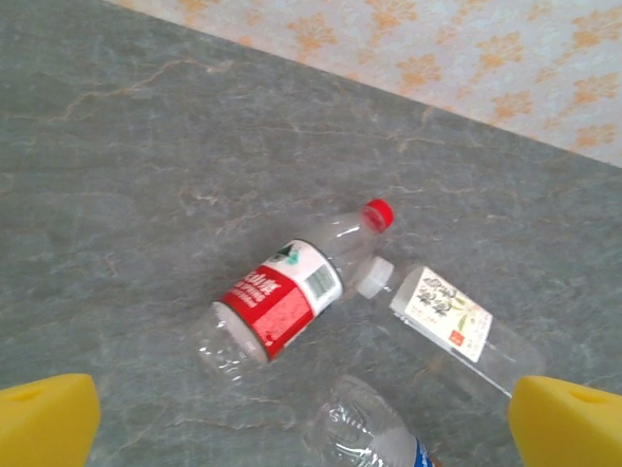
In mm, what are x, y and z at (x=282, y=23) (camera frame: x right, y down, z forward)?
(-33, -244, 484)

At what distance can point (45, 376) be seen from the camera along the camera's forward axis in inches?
11.95

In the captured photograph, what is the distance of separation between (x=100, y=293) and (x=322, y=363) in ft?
0.664

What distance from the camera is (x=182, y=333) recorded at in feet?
1.143

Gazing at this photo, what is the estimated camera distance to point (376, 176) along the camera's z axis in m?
0.486

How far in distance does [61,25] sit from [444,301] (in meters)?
0.478

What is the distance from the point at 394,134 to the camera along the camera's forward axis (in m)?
0.523

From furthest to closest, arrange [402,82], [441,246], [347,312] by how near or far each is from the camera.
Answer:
[402,82] > [441,246] > [347,312]

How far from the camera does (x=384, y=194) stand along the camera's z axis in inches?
18.90

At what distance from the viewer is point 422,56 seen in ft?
1.672

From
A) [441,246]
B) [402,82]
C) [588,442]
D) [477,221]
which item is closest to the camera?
[588,442]

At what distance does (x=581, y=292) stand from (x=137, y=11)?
630 mm

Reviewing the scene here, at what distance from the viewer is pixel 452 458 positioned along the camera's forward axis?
383mm

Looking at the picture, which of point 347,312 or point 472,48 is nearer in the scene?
point 347,312

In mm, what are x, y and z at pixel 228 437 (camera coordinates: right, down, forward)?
(-66, 165, 328)

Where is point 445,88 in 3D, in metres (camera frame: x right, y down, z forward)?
(0.175, -0.189, 0.548)

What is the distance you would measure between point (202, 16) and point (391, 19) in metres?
0.218

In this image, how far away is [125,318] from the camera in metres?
0.338

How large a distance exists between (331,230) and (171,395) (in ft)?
0.636

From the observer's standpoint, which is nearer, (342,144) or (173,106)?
(173,106)

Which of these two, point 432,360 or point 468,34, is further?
point 468,34

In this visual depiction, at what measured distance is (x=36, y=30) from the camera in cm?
41.6

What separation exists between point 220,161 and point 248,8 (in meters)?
0.187
